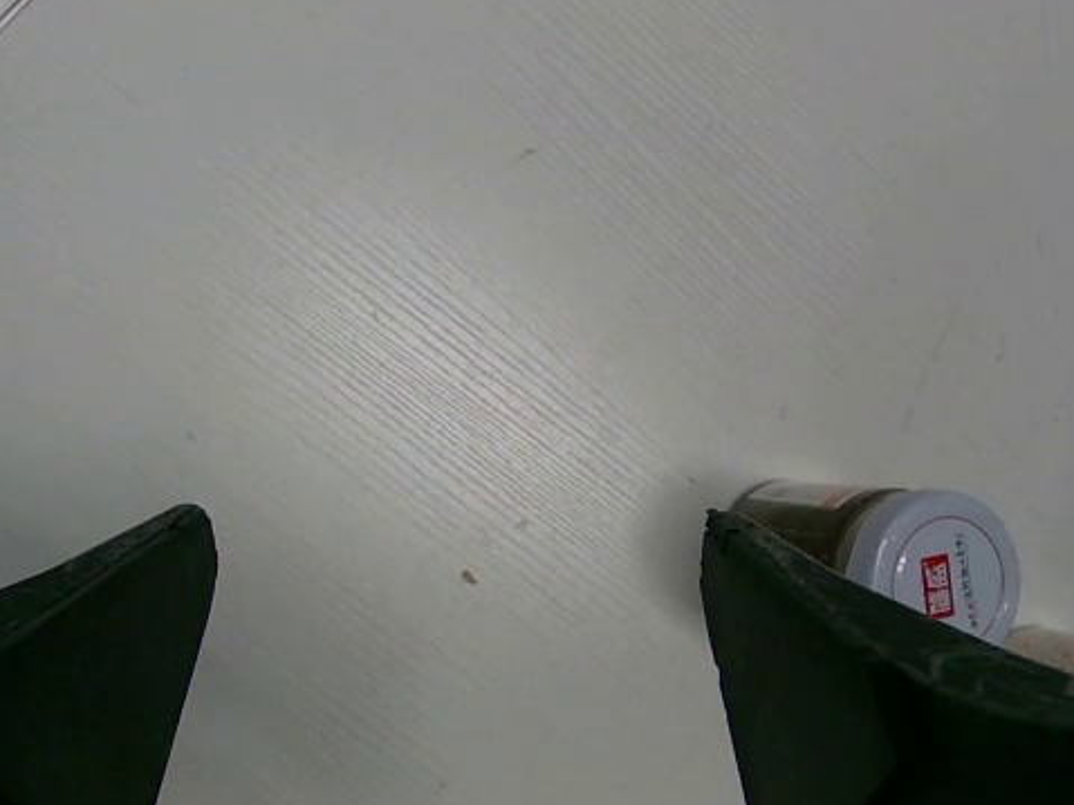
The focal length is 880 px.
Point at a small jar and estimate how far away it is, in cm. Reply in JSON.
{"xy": [933, 550], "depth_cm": 28.3}
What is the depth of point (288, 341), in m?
0.324
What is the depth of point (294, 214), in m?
0.326
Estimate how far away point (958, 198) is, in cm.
40.6
